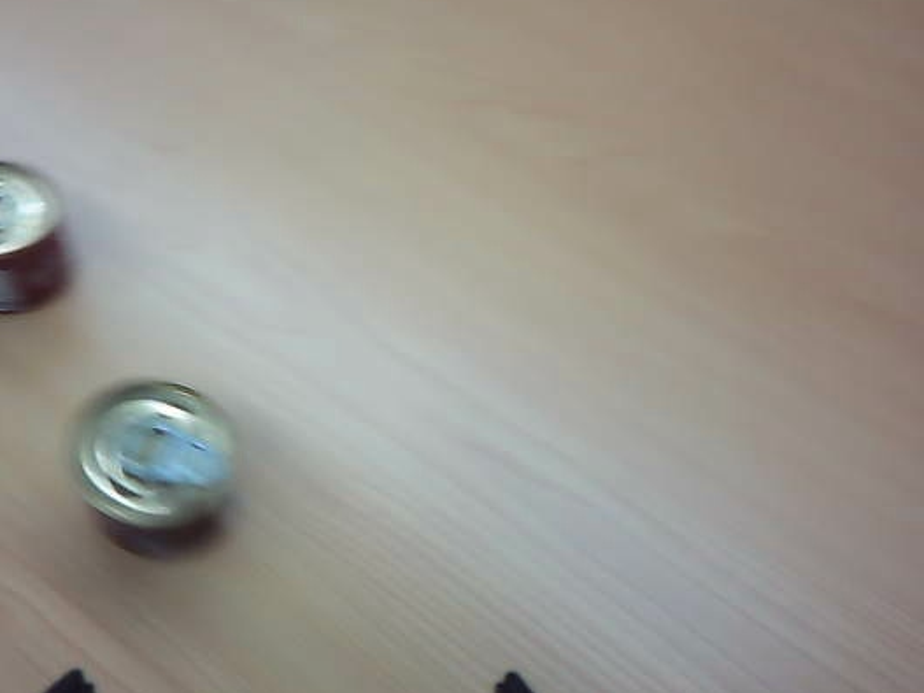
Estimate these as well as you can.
the red can width estimate = 5 centimeters
